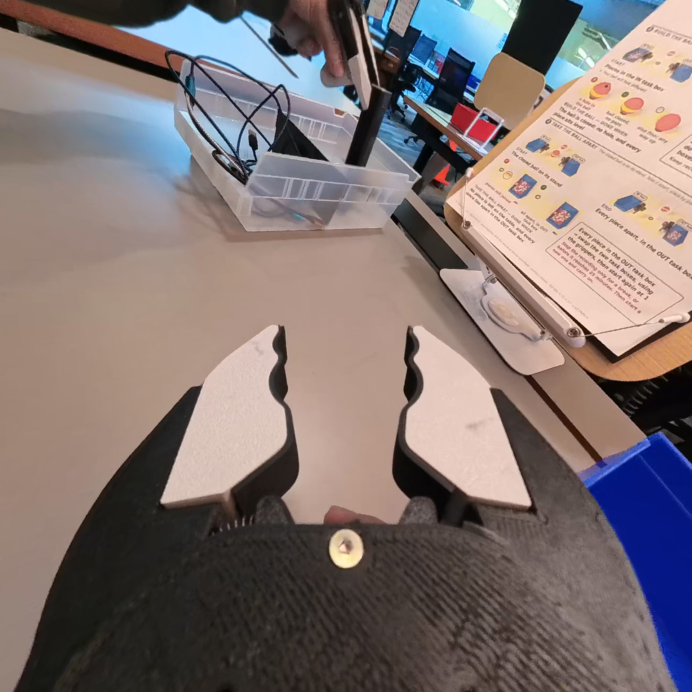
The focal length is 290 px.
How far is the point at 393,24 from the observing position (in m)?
2.305

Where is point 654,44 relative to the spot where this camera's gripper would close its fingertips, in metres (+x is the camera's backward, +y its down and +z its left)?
(-0.186, -0.336, -0.351)

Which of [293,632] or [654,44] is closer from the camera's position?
[293,632]

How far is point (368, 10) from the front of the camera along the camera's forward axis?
81.62 inches

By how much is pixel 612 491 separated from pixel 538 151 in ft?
1.322

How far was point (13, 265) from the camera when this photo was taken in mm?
228

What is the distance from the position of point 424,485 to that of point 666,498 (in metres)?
0.342

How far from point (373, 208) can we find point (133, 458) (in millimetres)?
479

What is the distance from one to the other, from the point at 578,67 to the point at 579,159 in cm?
726.1

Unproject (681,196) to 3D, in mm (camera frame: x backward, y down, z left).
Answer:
(-300, -154, -347)

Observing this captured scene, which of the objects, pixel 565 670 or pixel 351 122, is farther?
pixel 351 122

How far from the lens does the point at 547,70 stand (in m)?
1.395

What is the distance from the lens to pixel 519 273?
364 millimetres

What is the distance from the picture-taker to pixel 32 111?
1.130 ft

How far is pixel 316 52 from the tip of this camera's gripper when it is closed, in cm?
44.7

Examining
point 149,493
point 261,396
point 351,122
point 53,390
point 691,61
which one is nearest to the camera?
point 149,493

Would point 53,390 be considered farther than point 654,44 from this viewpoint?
No

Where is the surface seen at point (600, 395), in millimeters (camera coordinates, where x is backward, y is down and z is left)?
(-477, 81, -418)

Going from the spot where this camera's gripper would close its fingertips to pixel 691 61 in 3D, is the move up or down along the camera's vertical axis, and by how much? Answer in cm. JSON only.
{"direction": "up", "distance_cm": 29.8}

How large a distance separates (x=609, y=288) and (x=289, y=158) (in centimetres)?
37.7

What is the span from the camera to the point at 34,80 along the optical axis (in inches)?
15.09

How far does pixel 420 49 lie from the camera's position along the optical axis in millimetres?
4986

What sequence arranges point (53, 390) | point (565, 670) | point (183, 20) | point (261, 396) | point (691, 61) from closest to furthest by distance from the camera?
point (565, 670) → point (261, 396) → point (53, 390) → point (691, 61) → point (183, 20)

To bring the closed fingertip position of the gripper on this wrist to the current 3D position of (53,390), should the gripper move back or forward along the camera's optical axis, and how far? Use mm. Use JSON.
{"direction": "forward", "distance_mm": 46}

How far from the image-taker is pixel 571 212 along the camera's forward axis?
34.6 centimetres

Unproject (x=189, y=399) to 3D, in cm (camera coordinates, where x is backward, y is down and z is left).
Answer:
(-8.6, 1.6, 4.6)

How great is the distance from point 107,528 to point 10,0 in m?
0.786
